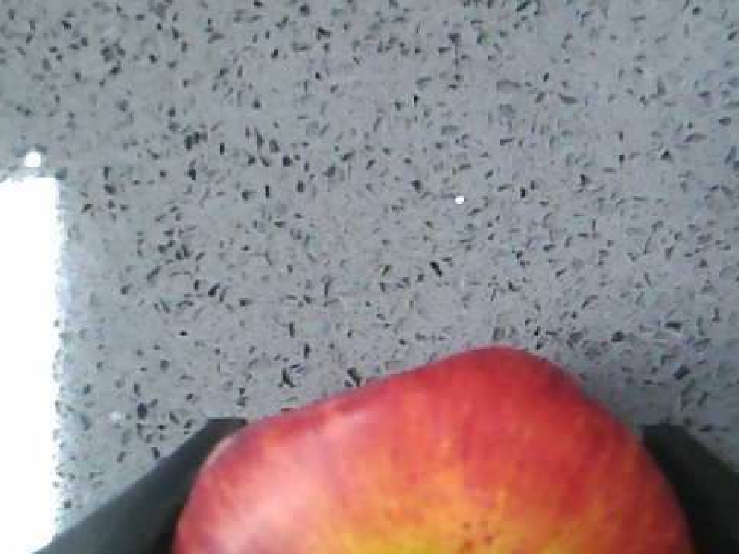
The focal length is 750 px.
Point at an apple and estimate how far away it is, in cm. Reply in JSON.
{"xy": [449, 519], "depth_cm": 7.7}
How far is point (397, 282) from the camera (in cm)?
14.4
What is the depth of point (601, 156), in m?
0.149
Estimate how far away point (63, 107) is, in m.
0.149
